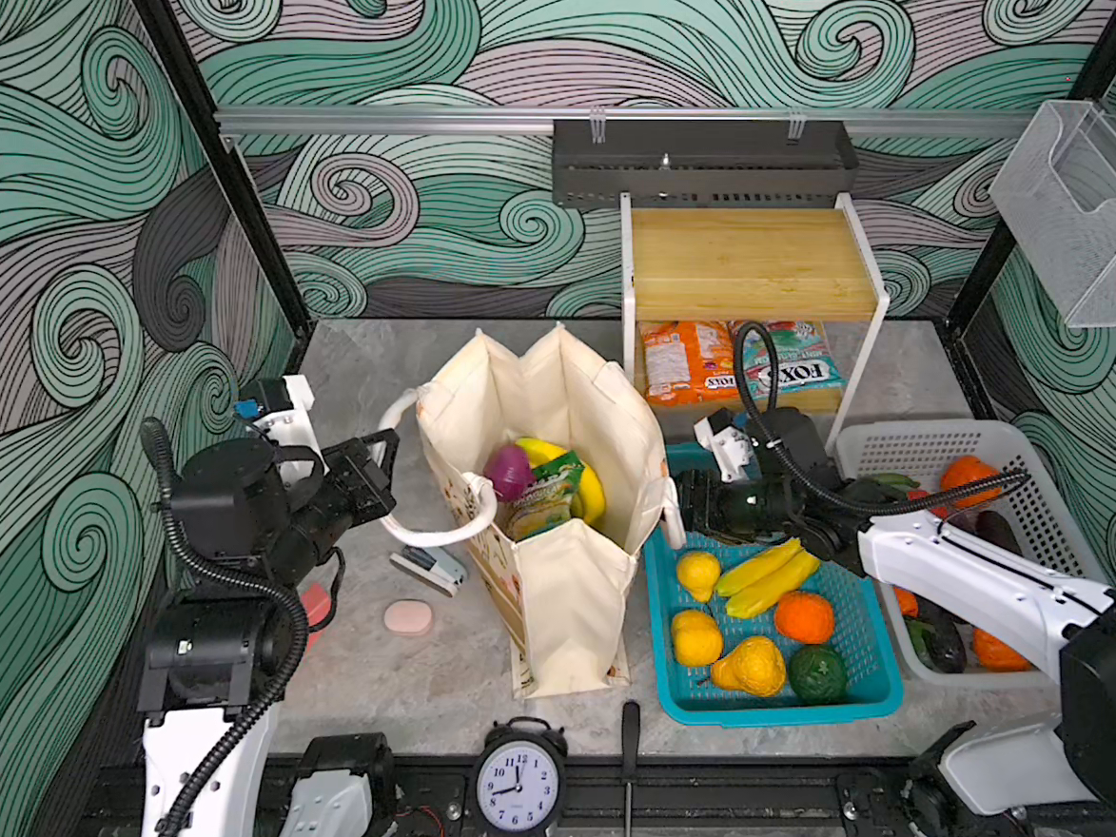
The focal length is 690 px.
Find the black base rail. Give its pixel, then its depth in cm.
(408, 804), 74.7 cm
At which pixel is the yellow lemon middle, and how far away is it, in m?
(699, 573), 0.884 m
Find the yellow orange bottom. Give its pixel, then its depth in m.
(698, 641), 0.820 m
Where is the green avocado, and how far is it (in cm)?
(816, 671), 79.7 cm
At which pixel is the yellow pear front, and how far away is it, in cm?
(754, 665), 79.3 cm
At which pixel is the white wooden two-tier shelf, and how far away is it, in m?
(682, 265), 0.822 m
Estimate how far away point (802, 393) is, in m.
0.913
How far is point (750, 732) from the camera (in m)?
0.806
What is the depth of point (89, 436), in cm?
77.3
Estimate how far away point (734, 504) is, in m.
0.733
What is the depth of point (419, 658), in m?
0.864
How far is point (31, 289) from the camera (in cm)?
68.9
